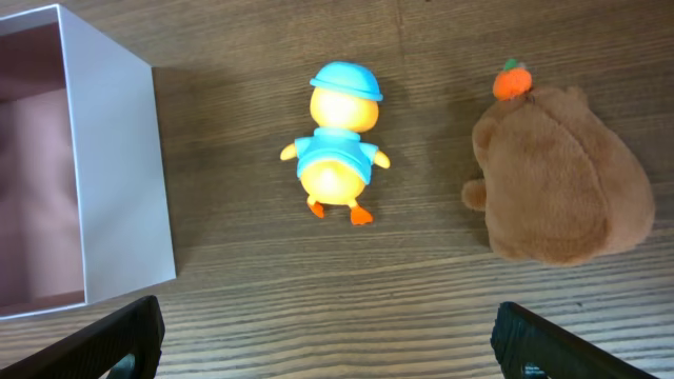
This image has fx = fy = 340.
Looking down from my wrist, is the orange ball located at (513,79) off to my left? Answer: No.
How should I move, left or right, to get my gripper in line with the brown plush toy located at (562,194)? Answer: Right, that's it.
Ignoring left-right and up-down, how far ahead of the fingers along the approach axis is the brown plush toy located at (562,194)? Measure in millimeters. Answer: About 91 millimeters, forward only.
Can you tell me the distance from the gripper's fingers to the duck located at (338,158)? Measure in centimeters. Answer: 14.4 centimeters.
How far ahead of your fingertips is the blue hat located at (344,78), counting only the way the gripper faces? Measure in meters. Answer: Close to 0.175 meters.
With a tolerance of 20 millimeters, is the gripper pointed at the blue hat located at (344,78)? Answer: No.
